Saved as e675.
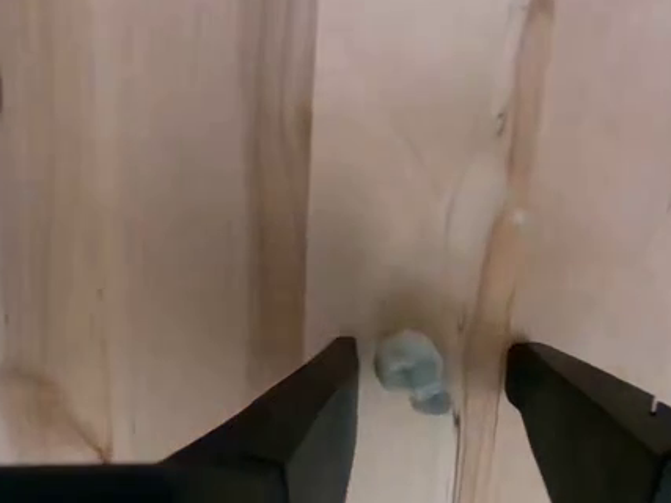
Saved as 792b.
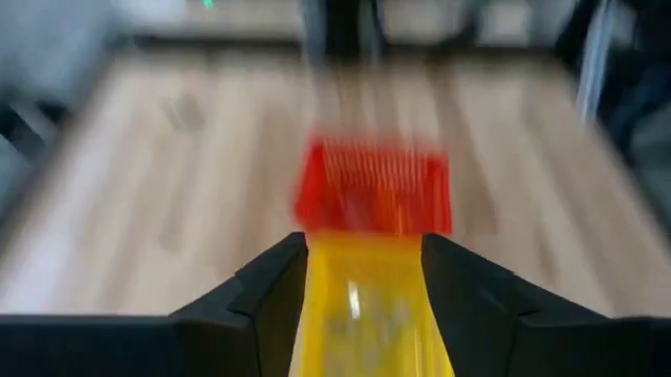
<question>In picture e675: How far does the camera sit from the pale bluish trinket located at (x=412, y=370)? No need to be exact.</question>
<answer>It's roughly 10 centimeters from the lens.</answer>
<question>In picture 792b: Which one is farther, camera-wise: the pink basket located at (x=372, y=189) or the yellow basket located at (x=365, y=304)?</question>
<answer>Farther: the pink basket</answer>
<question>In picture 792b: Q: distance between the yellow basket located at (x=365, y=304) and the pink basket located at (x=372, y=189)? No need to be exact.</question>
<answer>Around 13 centimeters.</answer>
